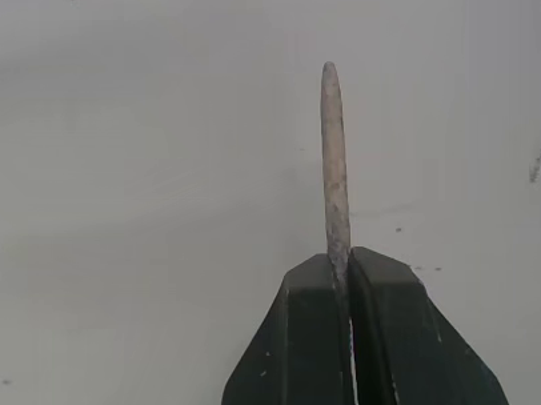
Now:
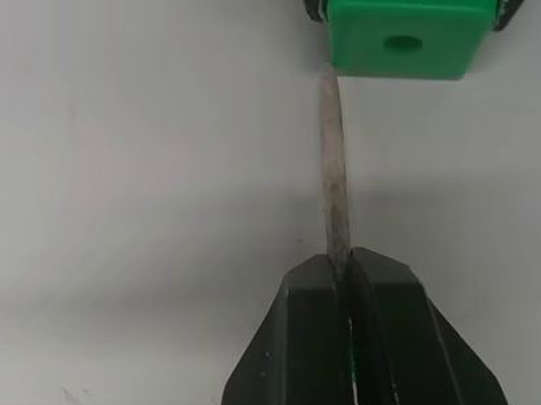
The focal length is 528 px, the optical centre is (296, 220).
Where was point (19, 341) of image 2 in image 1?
[14, 291]
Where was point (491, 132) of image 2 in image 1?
[402, 87]
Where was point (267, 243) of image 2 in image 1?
[246, 175]
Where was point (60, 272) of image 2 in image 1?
[58, 226]
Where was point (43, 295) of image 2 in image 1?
[41, 247]
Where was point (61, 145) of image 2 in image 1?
[59, 132]
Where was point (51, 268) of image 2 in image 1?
[49, 224]
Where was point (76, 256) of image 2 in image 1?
[74, 211]
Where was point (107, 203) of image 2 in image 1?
[103, 167]
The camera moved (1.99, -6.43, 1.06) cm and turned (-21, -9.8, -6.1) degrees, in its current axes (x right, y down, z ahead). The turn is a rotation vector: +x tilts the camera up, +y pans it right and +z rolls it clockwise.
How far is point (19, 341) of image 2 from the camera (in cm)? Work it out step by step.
Same point in image 1: (14, 291)
Lens distortion: small
Without the rotation = (14, 291) rotated by (21, 9.8, 6.1) degrees = (121, 72)
Disparity in y = 72 - 341 = -269 px
Pixels from centre = 72 - 220 = -148 px
Depth = (focal length * move down - pixels from centre * move ahead) / disparity = (528 * (-6.43) - (-148) * 1.06) / (-269) = (-3395.04 - (-156.88)) / (-269) = -3238.16 / (-269) = 12.0 cm
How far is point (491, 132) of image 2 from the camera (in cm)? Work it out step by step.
Same point in image 1: (402, 87)
Lens distortion: small
Without the rotation = (402, 87) rotated by (21, 9.8, 6.1) degrees = (561, -146)
Disparity in y = -146 - 132 = -278 px
Pixels from centre = -146 - 220 = -366 px
Depth = (focal length * move down - pixels from centre * move ahead) / disparity = (528 * (-6.43) - (-366) * 1.06) / (-278) = (-3395.04 - (-387.96)) / (-278) = -3007.08 / (-278) = 10.8 cm
